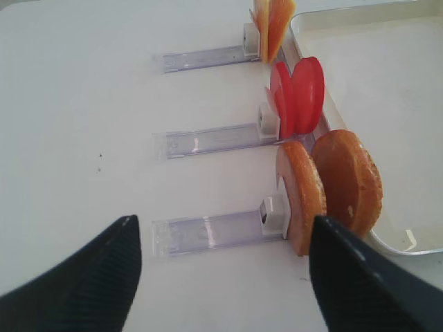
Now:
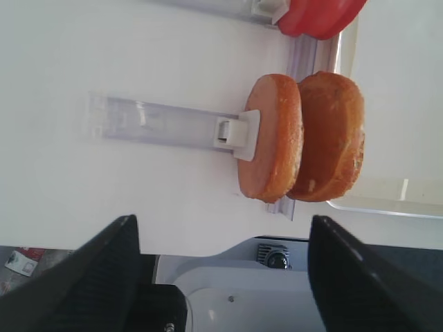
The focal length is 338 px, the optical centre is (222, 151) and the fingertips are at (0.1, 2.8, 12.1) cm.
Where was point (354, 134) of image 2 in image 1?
[356, 150]
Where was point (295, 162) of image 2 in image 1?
[317, 181]
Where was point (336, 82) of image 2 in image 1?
[330, 135]
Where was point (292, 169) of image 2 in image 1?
[315, 186]
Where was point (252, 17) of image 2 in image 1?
[261, 141]
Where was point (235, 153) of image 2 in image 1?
[283, 232]
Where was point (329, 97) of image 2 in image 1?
[330, 145]
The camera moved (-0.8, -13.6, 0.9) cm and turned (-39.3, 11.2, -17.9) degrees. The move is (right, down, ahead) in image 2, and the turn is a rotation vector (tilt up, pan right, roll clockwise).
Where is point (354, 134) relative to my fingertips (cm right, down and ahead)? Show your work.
Same point in image 1: (356, 150)
Lens distortion: small
With the camera's turn undone = (356, 150) rotated by (39.3, -11.2, 17.9) degrees = (338, -69)
Parallax in y = -69 - 134 = -203 px
Pixels from centre = -69 - 151 = -220 px
Depth = (focal length * move down - pixels from centre * move ahead) / parallax = (338 * (-13.6) - (-220) * 0.9) / (-203) = (-4596.8 - (-198)) / (-203) = -4398.8 / (-203) = 21.7 cm
Right of the camera = (x - centre x) * depth / focal length = (354 - 222) * 21.7 / 338 = 8.5 cm
Down from the camera = (y - centre y) * depth / focal length = (134 - 151) * 21.7 / 338 = -1.1 cm
From the fingertips = (right, down, depth) - fingertips = (8.5, -1.1, 21.7) - (0.1, 2.8, 12.1) = (8.4, -3.9, 9.6) cm
Is that point where the fingertips would close? no
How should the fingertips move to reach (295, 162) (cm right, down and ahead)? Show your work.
Same point in image 1: (317, 181)
Lens distortion: small
With the camera's turn undone = (317, 181) rotated by (39.3, -11.2, 17.9) degrees = (282, -47)
Parallax in y = -47 - 162 = -209 px
Pixels from centre = -47 - 151 = -198 px
Depth = (focal length * move down - pixels from centre * move ahead) / parallax = (338 * (-13.6) - (-198) * 0.9) / (-209) = (-4596.8 - (-178.2)) / (-209) = -4418.6 / (-209) = 21.1 cm
Right of the camera = (x - centre x) * depth / focal length = (295 - 222) * 21.1 / 338 = 4.6 cm
Down from the camera = (y - centre y) * depth / focal length = (162 - 151) * 21.1 / 338 = 0.7 cm
From the fingertips = (right, down, depth) - fingertips = (4.6, 0.7, 21.1) - (0.1, 2.8, 12.1) = (4.5, -2.1, 9.0) cm
Is that point where the fingertips would close? no
